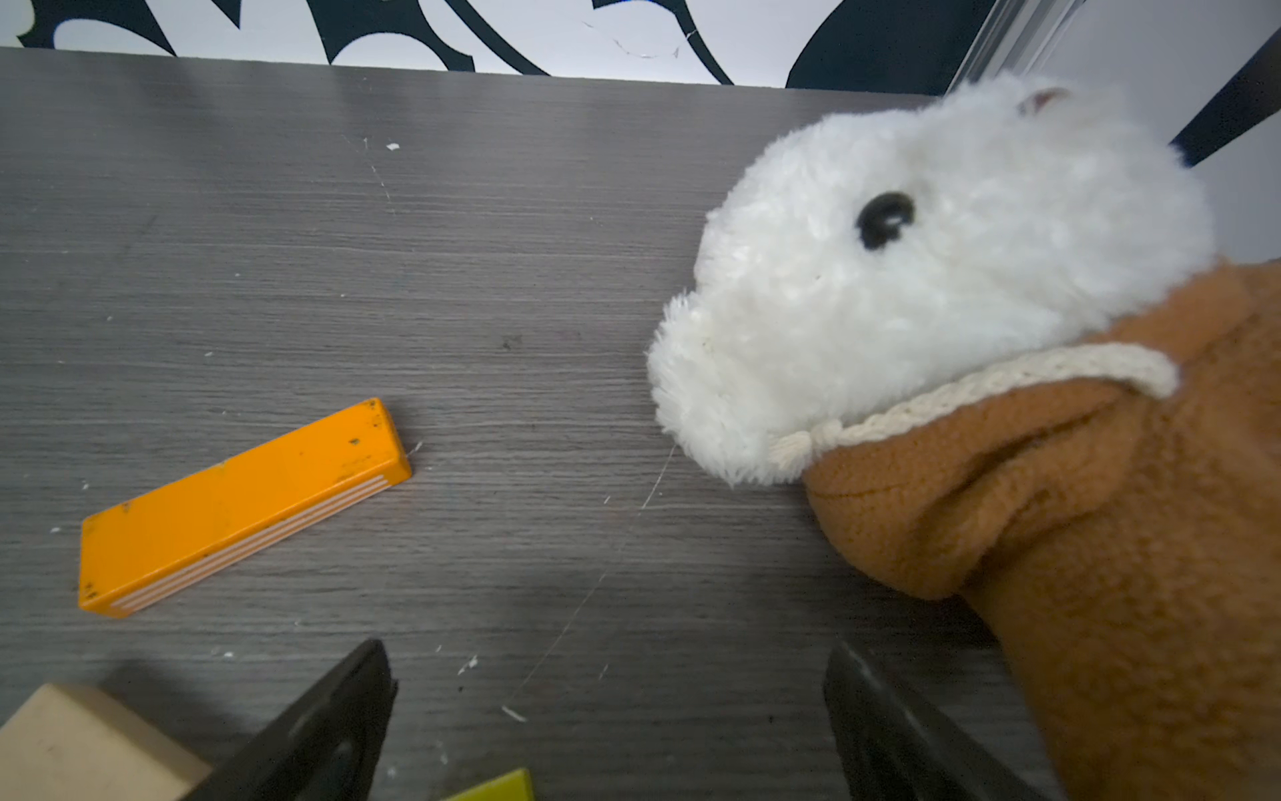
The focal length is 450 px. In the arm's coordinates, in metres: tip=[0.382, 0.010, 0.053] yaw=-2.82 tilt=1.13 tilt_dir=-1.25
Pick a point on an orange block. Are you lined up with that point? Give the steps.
Orange block: at (162, 541)
Going straight down, the gripper lands at: (620, 689)
Error right in the image ≈ -0.136 m
Error up in the image ≈ 0.032 m
Image right, in the arm's axes = (cos(yaw), sin(yaw)) = (cos(-2.82), sin(-2.82)) = (-0.949, -0.316)
Image up, in the arm's axes = (-sin(yaw), cos(yaw)) = (0.316, -0.949)
Move = error right · image right + error up · image up = -0.136 · (-0.949, -0.316) + 0.032 · (0.316, -0.949) = (0.139, 0.013) m
Target = tip + move = (0.382, 0.010) + (0.139, 0.013) = (0.521, 0.023) m
Distance to move = √(0.139² + 0.013²) = 0.140 m
Lined up (within 0.02 m)? 0.140 ≥ 0.02, so no
